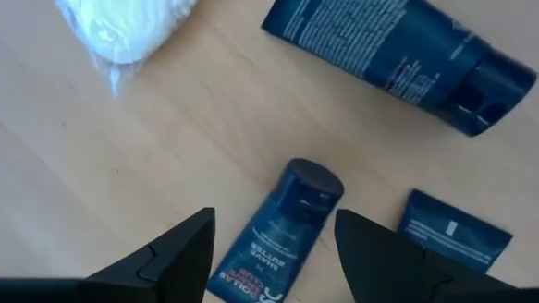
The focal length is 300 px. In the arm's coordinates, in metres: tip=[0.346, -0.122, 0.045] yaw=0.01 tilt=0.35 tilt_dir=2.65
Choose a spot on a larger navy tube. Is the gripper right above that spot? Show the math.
Larger navy tube: pixel (396, 55)
Spot straight below the gripper: (288, 201)
Error right in the picture: about 0.040 m
Error up in the picture: about 0.061 m
Picture right, in the arm's axes = (cos(yaw), sin(yaw)) = (cos(0.01), sin(0.01)) = (1.000, 0.010)
Picture up, in the arm's axes = (-sin(yaw), cos(yaw)) = (-0.010, 1.000)
Move = error right * picture right + error up * picture up = 0.040 * (1.000, 0.010) + 0.061 * (-0.010, 1.000) = (0.039, 0.061) m
Target = tip + move = (0.346, -0.122) + (0.039, 0.061) = (0.385, -0.061) m
Length of the move = sqrt(0.039^2 + 0.061^2) = 0.072 m
Lined up (within 0.02 m)? 0.072 >= 0.02, so no
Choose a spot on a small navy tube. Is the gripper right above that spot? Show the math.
Small navy tube: pixel (283, 237)
Spot straight below the gripper: (288, 201)
Error right in the picture: about -0.002 m
Error up in the picture: about -0.019 m
Picture right, in the arm's axes = (cos(yaw), sin(yaw)) = (cos(0.01), sin(0.01)) = (1.000, 0.010)
Picture up, in the arm's axes = (-sin(yaw), cos(yaw)) = (-0.010, 1.000)
Move = error right * picture right + error up * picture up = -0.002 * (1.000, 0.010) + (-0.019) * (-0.010, 1.000) = (-0.002, -0.019) m
Target = tip + move = (0.346, -0.122) + (-0.002, -0.019) = (0.344, -0.141) m
Length of the move = sqrt((-0.002)^2 + (-0.019)^2) = 0.019 m
Lined up (within 0.02 m)? 0.019 < 0.02, so yes
